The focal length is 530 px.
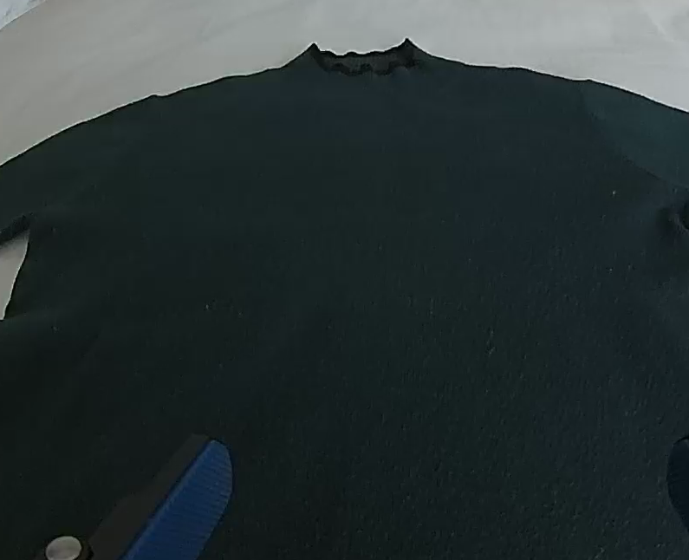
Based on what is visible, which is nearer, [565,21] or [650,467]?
[650,467]

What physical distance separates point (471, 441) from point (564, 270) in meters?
0.106

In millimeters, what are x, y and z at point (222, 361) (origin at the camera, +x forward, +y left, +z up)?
(246, 58, -38)

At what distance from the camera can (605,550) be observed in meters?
0.160

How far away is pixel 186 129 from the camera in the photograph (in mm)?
401

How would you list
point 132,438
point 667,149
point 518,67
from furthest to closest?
1. point 518,67
2. point 667,149
3. point 132,438

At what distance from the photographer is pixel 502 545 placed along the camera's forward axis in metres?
0.170

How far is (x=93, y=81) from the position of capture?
0.548m

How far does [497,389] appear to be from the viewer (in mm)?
214

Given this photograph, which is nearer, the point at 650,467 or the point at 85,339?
the point at 650,467

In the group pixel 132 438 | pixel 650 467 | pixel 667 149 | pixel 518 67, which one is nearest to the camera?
pixel 650 467

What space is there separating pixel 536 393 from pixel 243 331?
0.456ft

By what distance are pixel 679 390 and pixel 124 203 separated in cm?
34.8

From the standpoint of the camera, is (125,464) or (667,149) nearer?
(125,464)

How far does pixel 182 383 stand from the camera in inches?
9.44

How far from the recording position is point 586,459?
0.186 metres

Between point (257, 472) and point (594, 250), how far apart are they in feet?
0.649

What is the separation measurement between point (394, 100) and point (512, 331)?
8.78 inches

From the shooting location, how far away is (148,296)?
281 millimetres

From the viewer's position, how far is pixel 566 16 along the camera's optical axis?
1.672 feet

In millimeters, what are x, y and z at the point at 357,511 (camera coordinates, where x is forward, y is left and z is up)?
(189, -2, -87)

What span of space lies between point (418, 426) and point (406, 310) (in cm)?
6.1

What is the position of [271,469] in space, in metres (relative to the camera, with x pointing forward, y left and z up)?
(0.206, 0.031, -0.076)
